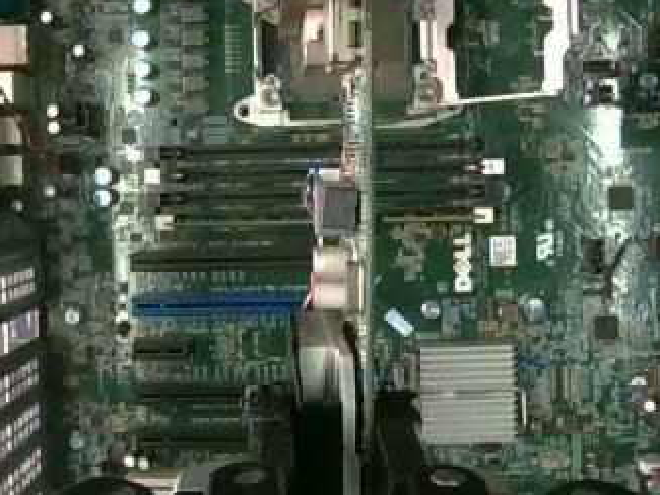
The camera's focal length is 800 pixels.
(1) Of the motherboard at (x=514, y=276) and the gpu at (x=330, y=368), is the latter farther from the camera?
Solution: No
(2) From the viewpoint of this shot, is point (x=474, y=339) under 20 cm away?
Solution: No
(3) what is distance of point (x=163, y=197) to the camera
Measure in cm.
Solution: Its depth is about 35.2 cm.
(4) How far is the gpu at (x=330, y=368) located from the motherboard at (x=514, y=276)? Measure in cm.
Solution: roughly 23.2 cm
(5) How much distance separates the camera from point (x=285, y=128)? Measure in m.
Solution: Approximately 0.361 m.
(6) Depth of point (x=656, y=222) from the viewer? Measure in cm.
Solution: Its depth is about 36.5 cm.
